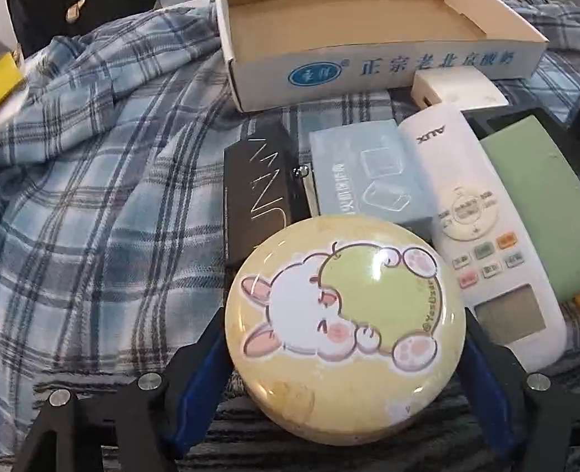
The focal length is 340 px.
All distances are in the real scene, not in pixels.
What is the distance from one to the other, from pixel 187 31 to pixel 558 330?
34.1 centimetres

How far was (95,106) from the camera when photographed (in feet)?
0.697

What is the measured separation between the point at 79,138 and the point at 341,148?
0.192 m

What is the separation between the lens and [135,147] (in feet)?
0.675

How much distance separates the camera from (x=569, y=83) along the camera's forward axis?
20.9cm

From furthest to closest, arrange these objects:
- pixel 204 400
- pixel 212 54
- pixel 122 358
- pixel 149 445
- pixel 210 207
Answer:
pixel 212 54, pixel 210 207, pixel 122 358, pixel 204 400, pixel 149 445

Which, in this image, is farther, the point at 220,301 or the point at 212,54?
the point at 212,54

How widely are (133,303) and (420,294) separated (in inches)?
5.03

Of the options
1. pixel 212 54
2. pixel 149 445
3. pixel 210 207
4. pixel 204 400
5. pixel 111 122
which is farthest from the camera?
pixel 212 54

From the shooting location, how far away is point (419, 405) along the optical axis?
2.79 inches

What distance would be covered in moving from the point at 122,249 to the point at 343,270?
0.400 ft

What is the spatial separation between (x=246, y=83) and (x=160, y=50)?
135 millimetres

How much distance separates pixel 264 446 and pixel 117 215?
14.4 cm

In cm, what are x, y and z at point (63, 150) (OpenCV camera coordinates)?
(-17.1, -5.9, 20.7)

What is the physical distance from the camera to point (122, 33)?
261 millimetres

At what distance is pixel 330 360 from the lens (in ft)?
0.251

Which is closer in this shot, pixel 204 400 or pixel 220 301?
pixel 204 400

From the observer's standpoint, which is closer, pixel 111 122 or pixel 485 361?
pixel 485 361

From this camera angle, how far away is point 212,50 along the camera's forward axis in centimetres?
26.0

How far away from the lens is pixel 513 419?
55 millimetres

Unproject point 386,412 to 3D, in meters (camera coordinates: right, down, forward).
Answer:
(0.021, 0.041, 0.070)

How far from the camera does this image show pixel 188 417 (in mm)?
71

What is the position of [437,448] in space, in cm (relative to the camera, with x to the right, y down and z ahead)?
(4.2, 6.6, 8.3)
